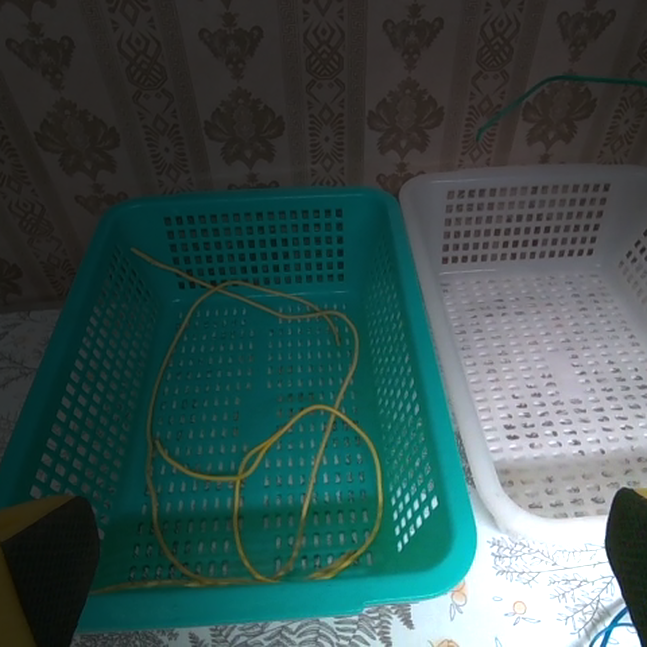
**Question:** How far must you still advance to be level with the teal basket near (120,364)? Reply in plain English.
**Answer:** The fingertips would draw level with the teal basket near (120,364) after a forward move of 11.7 inches.

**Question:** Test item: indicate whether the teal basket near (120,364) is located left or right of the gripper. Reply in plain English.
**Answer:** The side of the gripper that the teal basket near (120,364) is on is the left.

